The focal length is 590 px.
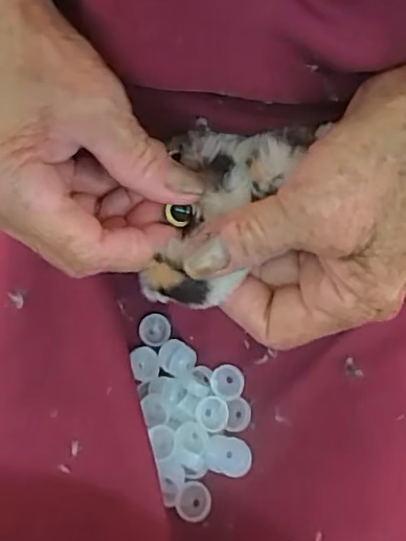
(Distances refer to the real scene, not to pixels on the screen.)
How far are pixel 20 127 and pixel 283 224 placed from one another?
100 millimetres

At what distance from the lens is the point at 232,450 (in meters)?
0.307

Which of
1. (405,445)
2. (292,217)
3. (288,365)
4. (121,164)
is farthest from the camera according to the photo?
(288,365)

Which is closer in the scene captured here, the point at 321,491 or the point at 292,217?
the point at 292,217

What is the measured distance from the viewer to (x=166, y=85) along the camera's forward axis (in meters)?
0.217

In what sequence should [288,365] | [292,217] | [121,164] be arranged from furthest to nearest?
[288,365], [121,164], [292,217]

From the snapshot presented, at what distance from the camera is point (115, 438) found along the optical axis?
0.288 meters

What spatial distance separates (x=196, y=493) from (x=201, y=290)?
0.126 metres

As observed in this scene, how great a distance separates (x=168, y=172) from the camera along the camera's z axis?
23.4cm

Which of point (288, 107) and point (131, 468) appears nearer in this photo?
point (288, 107)

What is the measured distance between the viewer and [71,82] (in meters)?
0.208

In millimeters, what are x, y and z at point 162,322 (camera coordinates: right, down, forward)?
(-22, 26, 333)

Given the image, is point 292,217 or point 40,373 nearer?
point 292,217

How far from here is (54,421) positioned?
29.4cm

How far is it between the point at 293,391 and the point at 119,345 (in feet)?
0.283

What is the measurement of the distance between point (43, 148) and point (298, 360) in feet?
0.545

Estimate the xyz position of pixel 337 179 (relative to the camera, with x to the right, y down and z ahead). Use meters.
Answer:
(0.045, -0.031, 0.195)

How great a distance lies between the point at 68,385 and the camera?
0.970 ft

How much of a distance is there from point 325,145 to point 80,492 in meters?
0.191

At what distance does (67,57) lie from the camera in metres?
0.209

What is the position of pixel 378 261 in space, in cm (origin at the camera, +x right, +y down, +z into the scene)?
(6.0, -0.5, 20.8)

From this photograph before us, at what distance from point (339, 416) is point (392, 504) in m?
0.038

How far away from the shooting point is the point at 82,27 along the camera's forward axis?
229 mm
